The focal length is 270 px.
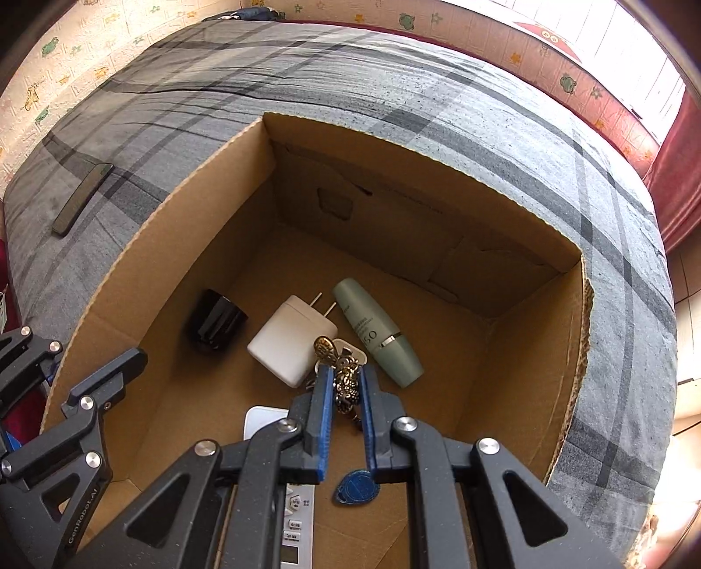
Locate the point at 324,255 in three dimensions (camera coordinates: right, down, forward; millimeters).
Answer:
(-18, -40, 224)

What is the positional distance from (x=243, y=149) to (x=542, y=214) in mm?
339

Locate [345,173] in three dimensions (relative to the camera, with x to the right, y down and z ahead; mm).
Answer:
(0, -81, 155)

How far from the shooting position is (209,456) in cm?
5.9

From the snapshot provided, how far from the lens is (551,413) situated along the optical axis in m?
0.087

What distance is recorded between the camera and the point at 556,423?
0.080m

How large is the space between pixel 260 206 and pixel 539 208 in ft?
1.082

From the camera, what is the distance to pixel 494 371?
0.167 m

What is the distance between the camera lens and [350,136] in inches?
5.14

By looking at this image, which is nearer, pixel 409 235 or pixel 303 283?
pixel 409 235

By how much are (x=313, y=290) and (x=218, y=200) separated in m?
0.102

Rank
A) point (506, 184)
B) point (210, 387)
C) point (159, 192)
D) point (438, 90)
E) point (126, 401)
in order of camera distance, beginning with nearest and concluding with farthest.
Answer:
point (126, 401), point (210, 387), point (159, 192), point (506, 184), point (438, 90)

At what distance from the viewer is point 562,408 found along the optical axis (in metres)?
0.081

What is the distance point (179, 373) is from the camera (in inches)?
7.03

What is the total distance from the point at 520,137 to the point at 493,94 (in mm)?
163

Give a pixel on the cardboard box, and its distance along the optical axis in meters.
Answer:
(210, 184), 0.128 meters

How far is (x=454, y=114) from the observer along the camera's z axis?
1.087 ft

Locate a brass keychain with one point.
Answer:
[343,385]

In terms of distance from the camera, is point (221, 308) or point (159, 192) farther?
point (159, 192)

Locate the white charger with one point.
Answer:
[292, 338]
